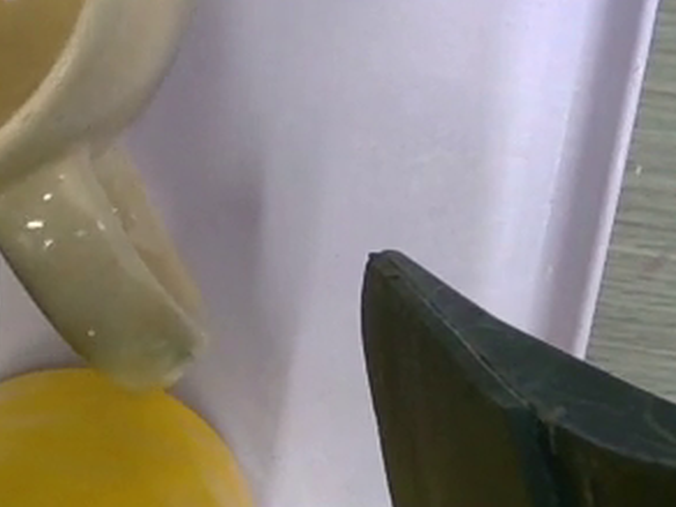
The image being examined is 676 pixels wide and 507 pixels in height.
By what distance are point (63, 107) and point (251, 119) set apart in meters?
0.089

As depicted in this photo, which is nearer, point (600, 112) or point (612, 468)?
point (612, 468)

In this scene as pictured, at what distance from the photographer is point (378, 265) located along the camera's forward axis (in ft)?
0.471

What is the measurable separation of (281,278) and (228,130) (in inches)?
1.42

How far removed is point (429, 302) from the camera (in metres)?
0.120

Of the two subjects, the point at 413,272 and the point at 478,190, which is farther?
the point at 478,190

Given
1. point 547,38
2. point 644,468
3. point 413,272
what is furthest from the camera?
point 547,38

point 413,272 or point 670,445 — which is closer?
point 670,445

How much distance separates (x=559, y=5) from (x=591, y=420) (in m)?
0.141

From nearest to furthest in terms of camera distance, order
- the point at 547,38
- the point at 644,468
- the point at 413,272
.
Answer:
the point at 644,468 < the point at 413,272 < the point at 547,38

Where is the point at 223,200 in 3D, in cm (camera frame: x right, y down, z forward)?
(-2.6, -1.2, 20.4)

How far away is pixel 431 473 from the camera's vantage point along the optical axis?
0.376 ft

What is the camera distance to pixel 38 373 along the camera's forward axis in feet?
0.662

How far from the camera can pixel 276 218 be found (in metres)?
0.206

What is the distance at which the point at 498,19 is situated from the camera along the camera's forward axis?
20.3 cm

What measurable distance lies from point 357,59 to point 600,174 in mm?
58

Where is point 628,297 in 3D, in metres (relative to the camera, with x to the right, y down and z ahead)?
(0.065, 0.009, 0.222)

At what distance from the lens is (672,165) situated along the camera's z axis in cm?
21.7

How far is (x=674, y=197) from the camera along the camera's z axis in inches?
8.62

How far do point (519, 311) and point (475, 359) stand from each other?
4.77 inches

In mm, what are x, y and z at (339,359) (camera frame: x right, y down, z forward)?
(0, 24, 216)

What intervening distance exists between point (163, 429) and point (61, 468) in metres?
0.035

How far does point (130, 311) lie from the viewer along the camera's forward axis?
0.136 metres
